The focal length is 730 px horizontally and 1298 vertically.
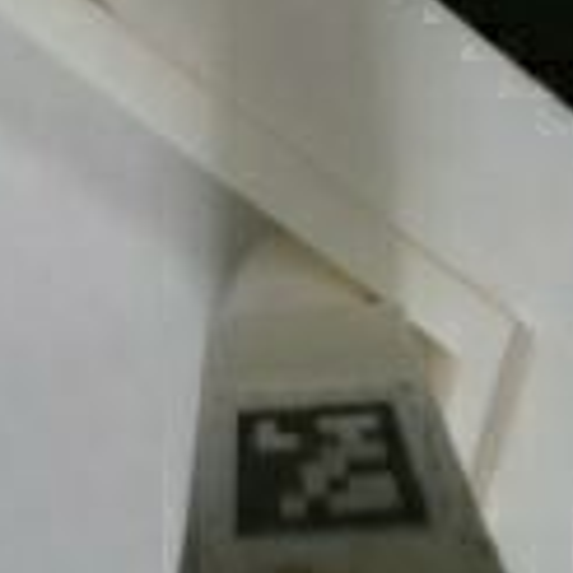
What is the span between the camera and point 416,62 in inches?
4.40

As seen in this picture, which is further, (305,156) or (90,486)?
(90,486)

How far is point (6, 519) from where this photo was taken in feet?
0.47

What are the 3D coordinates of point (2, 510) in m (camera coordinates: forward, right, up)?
(0.143, -0.055, -0.024)

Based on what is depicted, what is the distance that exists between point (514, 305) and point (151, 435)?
0.227 feet

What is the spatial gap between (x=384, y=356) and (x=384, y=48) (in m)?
0.03

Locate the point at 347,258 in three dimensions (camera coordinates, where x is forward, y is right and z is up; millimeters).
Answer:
(116, 10, 2)

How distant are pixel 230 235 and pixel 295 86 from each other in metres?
0.03

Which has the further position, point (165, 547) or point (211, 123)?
point (165, 547)

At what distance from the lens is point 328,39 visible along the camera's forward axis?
11.0cm

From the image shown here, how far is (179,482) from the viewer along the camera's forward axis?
0.14 m

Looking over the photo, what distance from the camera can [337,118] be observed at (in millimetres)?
112

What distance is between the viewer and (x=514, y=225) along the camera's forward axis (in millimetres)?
117

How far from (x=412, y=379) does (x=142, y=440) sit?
0.07 metres

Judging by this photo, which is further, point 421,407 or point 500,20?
point 500,20

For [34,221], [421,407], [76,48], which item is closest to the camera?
[421,407]

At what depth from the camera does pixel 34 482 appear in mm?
143

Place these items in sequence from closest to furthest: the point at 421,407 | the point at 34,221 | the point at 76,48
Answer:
the point at 421,407 < the point at 76,48 < the point at 34,221

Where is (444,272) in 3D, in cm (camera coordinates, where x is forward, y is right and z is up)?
(11.7, 2.5, 0.1)

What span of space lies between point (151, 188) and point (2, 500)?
0.04 metres

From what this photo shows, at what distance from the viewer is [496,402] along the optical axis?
12.1cm

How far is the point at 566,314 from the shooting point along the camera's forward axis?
0.12 metres
